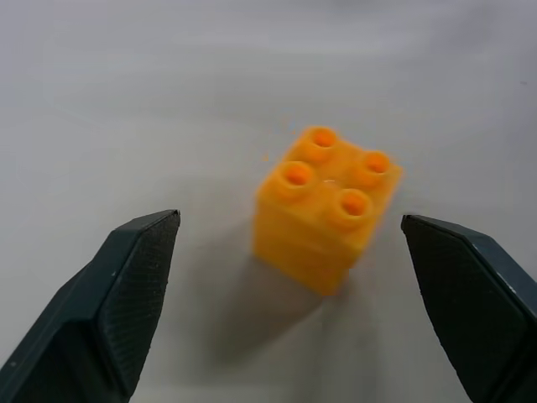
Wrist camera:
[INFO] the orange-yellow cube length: 4.8 centimetres
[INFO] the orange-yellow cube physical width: 3.3 centimetres
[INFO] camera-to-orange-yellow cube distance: 9.3 centimetres
